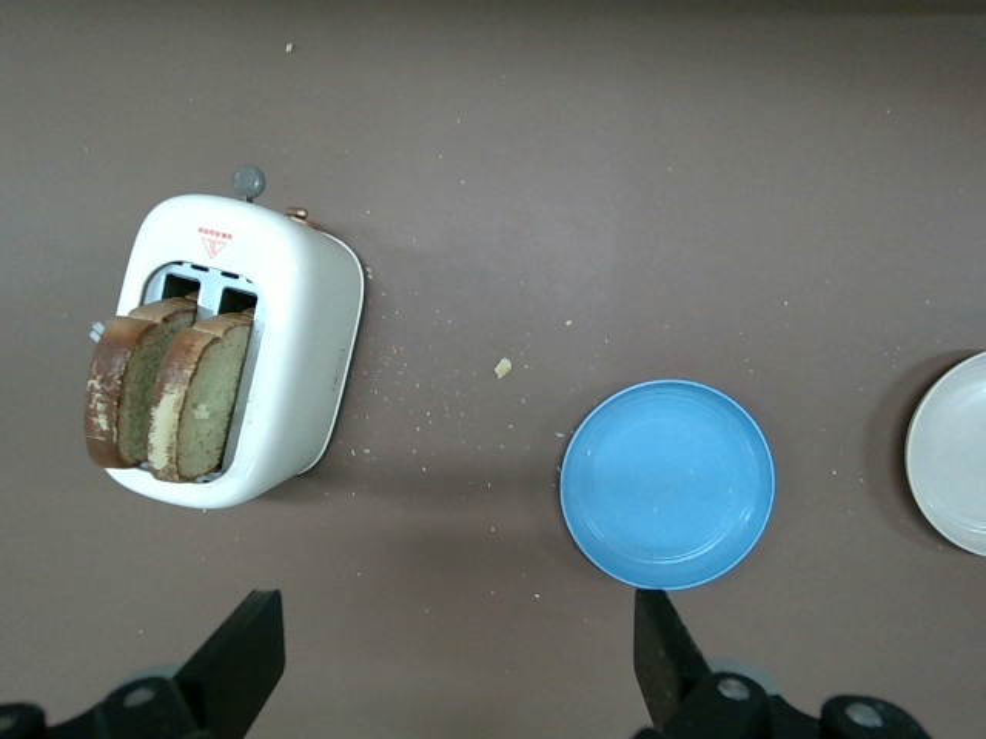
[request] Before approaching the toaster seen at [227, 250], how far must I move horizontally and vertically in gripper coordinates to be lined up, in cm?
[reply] Left by 17.6 cm; up by 12.6 cm
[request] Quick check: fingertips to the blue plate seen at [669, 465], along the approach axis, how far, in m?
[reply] 0.398 m
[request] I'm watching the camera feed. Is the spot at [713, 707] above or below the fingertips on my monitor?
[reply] Below
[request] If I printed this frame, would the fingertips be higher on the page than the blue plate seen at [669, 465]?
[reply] No
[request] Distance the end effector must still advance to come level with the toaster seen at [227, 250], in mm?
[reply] 256 mm
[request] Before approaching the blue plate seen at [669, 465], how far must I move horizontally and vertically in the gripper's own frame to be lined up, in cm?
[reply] Right by 17.2 cm; down by 5.9 cm
